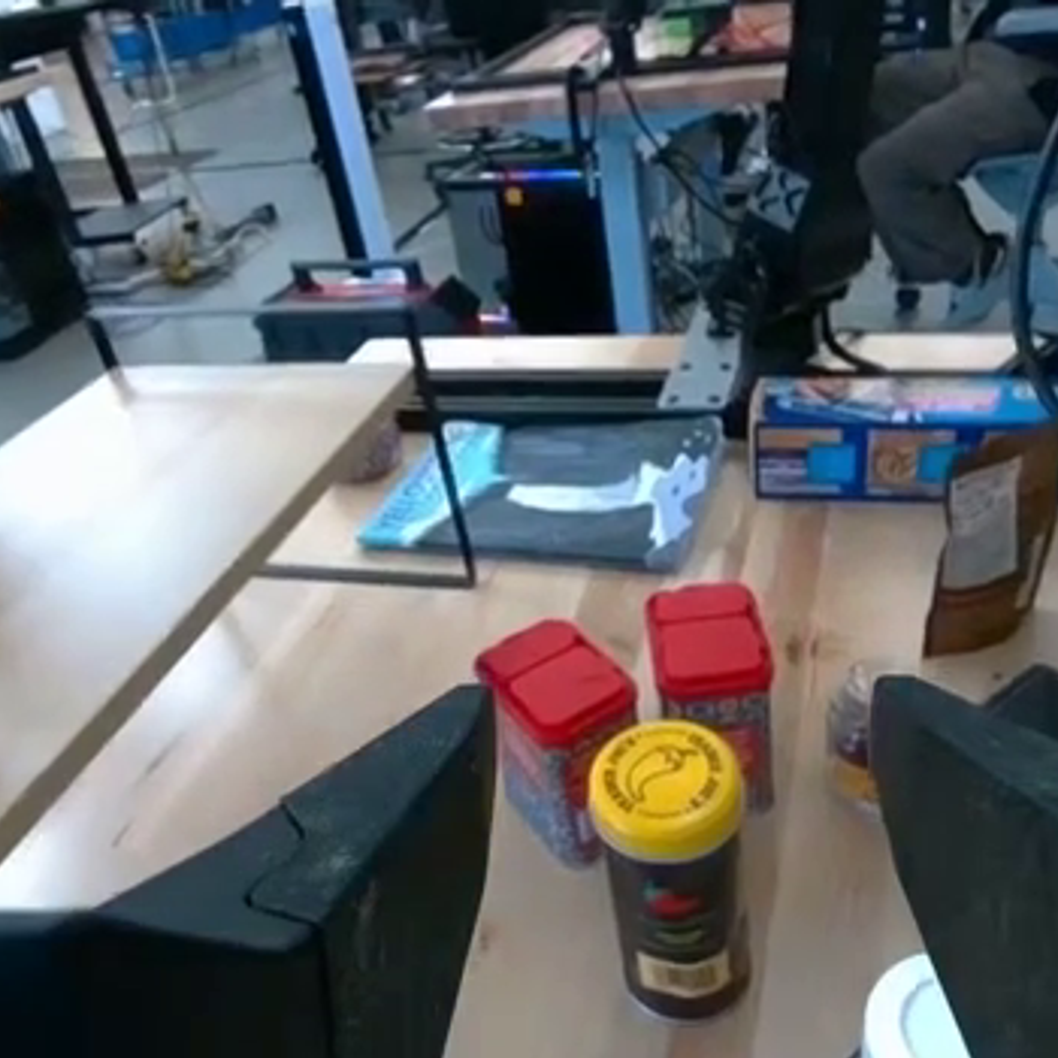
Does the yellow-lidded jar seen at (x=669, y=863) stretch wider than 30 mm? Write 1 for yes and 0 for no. 1
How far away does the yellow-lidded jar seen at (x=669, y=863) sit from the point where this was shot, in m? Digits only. 0.300
